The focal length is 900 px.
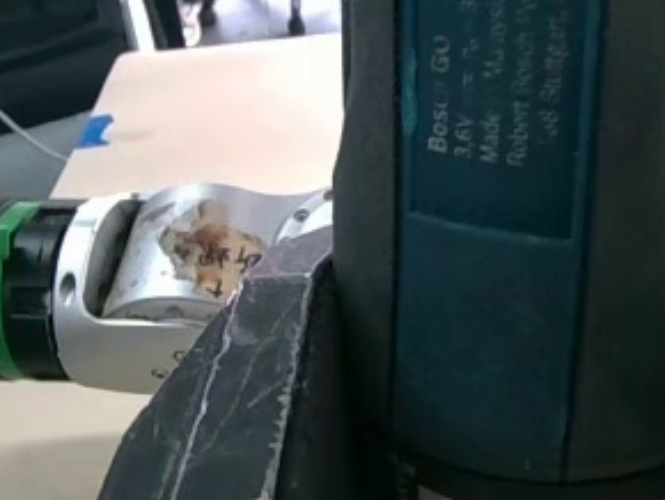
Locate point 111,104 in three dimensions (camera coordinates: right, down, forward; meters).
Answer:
(-0.148, -0.101, 0.640)

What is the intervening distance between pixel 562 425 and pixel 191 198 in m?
0.218

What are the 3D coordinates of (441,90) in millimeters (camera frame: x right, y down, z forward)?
(8, -11, 64)

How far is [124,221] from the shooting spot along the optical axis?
0.292 meters

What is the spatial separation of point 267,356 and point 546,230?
23mm

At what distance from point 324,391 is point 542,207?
0.075 feet

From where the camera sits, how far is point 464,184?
0.215 feet

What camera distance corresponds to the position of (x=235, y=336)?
2.90 inches

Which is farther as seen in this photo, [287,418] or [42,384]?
[42,384]

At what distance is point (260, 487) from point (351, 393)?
20mm

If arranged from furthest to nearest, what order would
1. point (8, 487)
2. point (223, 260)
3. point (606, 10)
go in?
point (8, 487) > point (223, 260) > point (606, 10)

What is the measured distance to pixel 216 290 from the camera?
0.266 metres

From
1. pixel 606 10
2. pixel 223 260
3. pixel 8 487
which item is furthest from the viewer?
pixel 8 487

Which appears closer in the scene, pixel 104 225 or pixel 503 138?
pixel 503 138

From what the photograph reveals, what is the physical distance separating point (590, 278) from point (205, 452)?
2.9cm

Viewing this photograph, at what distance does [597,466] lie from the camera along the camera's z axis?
2.86 inches

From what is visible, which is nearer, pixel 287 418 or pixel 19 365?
pixel 287 418

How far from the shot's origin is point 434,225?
6.8cm

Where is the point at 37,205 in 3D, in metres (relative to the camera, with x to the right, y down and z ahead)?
(-0.092, -0.015, 0.306)

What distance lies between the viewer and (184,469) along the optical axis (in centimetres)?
6.5

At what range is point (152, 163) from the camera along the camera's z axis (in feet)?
1.835

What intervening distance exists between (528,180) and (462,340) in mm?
15

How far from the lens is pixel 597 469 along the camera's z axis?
0.073 meters
